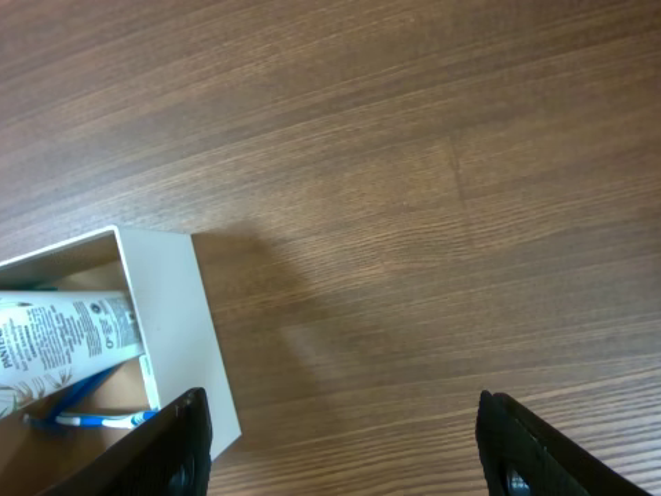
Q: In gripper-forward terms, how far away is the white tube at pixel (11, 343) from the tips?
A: 12.4 centimeters
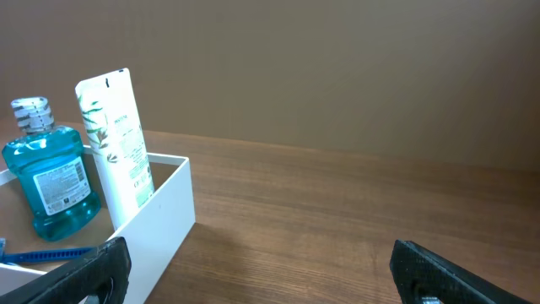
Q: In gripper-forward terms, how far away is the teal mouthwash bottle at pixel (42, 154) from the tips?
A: 20.2 centimeters
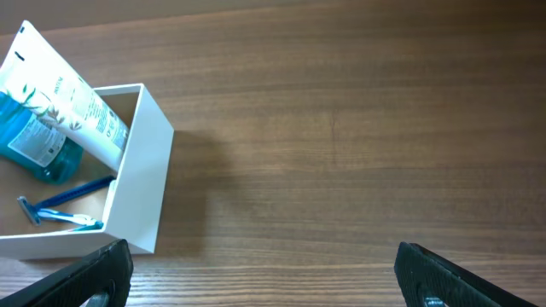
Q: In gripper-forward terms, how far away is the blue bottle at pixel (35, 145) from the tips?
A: 24.5 centimeters
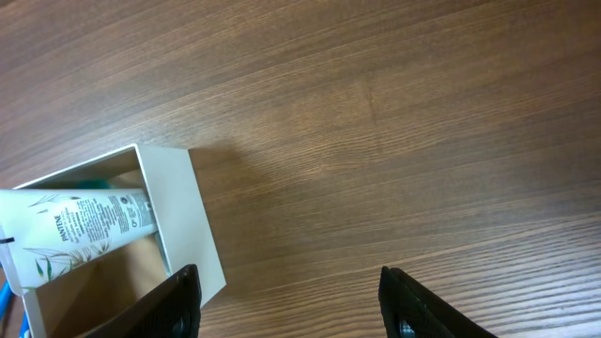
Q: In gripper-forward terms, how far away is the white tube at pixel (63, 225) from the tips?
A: 12.4 centimeters
